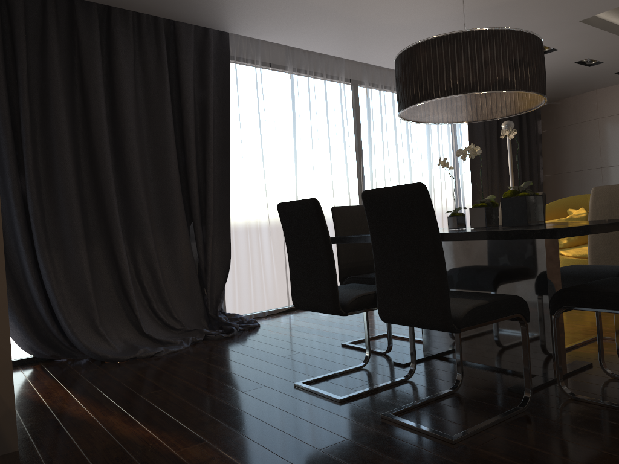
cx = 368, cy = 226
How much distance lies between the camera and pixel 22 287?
365cm

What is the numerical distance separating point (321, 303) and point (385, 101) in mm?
4303

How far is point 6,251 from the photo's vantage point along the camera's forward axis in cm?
360

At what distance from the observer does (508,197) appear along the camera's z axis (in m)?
2.68

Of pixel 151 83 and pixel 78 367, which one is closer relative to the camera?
pixel 78 367

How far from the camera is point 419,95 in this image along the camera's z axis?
8.77 ft

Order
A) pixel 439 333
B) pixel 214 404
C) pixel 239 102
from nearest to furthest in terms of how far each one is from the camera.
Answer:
pixel 214 404
pixel 439 333
pixel 239 102

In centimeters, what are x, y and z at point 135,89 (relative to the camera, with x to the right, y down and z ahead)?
(-182, -108, 417)

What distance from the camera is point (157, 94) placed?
13.9ft

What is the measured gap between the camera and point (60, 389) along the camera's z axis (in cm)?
303

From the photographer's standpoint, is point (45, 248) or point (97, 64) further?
point (97, 64)

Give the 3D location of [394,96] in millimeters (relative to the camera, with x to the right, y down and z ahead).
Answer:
(330, -1619, 6601)

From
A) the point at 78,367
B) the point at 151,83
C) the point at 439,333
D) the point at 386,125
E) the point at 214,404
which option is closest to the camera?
the point at 214,404

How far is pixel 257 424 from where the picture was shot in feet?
7.47

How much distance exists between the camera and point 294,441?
2063mm

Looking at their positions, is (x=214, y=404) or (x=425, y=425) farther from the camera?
(x=214, y=404)

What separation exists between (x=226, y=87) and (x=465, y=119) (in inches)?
94.8

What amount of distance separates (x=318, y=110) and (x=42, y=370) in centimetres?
351

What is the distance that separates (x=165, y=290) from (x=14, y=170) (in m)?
1.32

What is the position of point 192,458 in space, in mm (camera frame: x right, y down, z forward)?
(-653, 861, 1976)

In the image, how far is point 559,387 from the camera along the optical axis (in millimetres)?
2365

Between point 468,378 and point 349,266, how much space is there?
4.12 ft

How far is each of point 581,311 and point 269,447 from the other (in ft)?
10.2
